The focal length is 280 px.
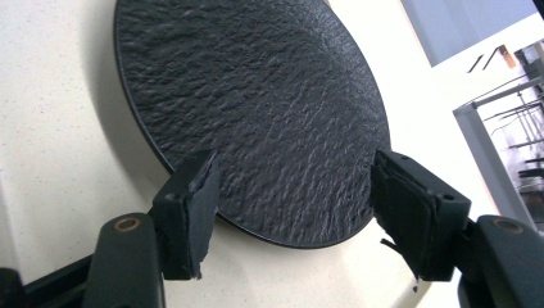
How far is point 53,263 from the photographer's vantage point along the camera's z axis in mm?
101

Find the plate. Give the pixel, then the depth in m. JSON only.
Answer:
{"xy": [257, 96], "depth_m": 0.177}

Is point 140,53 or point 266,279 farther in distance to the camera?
point 266,279

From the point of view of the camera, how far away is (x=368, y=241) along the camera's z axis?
212mm

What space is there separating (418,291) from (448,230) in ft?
0.663

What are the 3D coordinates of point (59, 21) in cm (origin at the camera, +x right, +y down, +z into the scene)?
(-9.9, -6.2, 12.9)

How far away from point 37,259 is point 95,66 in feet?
0.286

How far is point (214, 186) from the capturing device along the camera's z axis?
9.1cm

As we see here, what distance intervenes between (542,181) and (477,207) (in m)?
3.268

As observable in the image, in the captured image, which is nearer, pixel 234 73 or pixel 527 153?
pixel 234 73

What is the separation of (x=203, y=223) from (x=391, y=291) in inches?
7.51

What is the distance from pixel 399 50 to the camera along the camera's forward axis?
388mm

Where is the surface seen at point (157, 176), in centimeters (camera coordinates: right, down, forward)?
(-5.5, 1.1, 13.5)

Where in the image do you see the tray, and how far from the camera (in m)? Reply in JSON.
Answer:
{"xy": [255, 119], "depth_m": 0.170}

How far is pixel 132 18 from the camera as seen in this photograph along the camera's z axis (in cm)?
12.9

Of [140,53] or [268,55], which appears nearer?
[140,53]

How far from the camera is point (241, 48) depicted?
0.598ft

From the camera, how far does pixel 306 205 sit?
16.3 cm

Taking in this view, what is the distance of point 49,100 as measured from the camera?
116 mm
